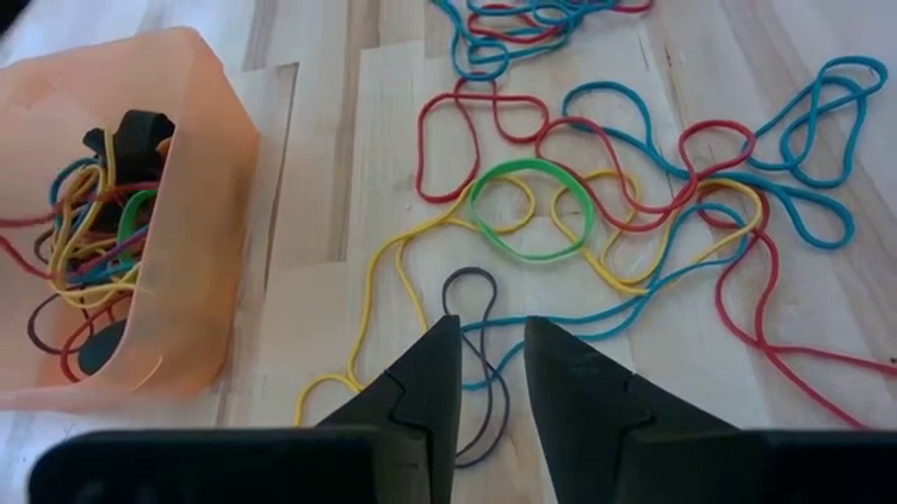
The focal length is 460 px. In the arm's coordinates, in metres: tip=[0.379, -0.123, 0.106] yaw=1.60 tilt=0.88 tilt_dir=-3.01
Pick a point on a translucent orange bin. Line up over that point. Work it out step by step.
Translucent orange bin: at (70, 91)
Where the gripper would land: (505, 412)
Gap right in the image ≈ -0.238 m
Gap up in the image ≈ 0.176 m
Image right, in the arm's axes = (cos(yaw), sin(yaw)) = (cos(1.60), sin(1.60)) = (-0.029, 1.000)
Image up, in the arm's axes = (-sin(yaw), cos(yaw)) = (-1.000, -0.029)
Move = gap right × image right + gap up × image up = -0.238 × (-0.029, 1.000) + 0.176 × (-1.000, -0.029) = (-0.169, -0.243) m
Goal = tip + move = (0.379, -0.123) + (-0.169, -0.243) = (0.210, -0.366) m
Distance to move = √((-0.169)² + (-0.243)²) = 0.296 m
Lined up before moving (within 0.02 m)? 0.296 ≥ 0.02, so no
